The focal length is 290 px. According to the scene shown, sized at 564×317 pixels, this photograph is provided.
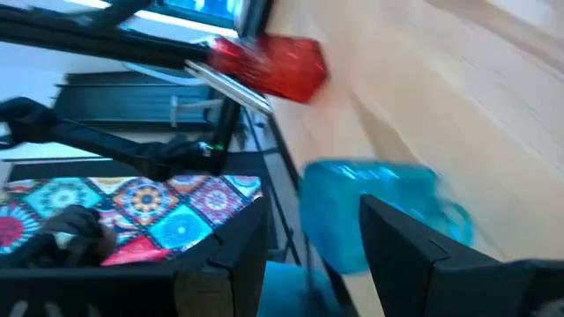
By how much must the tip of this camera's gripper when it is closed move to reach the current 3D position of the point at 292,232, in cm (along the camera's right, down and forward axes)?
(2.0, 50.0, 191.2)

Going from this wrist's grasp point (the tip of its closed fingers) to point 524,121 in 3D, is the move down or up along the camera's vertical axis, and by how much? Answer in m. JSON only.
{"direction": "up", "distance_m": 0.037}

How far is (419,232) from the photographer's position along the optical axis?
0.242ft

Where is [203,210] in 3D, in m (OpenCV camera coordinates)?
(-0.599, 0.369, 2.016)

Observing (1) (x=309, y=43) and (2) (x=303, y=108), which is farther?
(2) (x=303, y=108)

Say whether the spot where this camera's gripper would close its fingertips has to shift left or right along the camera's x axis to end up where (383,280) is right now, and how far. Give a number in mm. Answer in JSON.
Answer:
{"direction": "right", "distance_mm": 17}

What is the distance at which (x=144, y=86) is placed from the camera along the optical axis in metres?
2.740

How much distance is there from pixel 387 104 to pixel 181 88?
9.183 ft

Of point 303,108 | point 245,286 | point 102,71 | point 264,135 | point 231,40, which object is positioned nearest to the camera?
point 245,286

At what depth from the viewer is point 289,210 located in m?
2.068

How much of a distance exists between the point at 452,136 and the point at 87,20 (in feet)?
1.443

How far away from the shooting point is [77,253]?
416 millimetres

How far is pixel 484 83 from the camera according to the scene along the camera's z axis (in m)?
0.160

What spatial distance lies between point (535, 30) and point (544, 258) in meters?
0.111

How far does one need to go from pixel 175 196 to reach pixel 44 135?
153.9 centimetres

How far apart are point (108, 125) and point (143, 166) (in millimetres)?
2160

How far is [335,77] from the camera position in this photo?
28.6 centimetres

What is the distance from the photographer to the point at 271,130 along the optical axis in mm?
421

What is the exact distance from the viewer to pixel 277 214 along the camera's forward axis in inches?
85.72

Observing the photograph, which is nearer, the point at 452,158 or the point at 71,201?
the point at 452,158

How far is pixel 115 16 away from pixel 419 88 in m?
0.382

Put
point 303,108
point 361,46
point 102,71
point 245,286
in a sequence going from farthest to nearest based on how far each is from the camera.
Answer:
point 102,71, point 303,108, point 361,46, point 245,286

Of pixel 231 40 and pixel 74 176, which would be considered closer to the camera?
pixel 231 40

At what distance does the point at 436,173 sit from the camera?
7.28 inches

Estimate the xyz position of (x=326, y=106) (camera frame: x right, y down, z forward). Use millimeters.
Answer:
(40, -54, 299)

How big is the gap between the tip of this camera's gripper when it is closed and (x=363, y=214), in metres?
0.020

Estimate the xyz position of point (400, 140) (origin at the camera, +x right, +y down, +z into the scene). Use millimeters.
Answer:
(84, -14, 212)
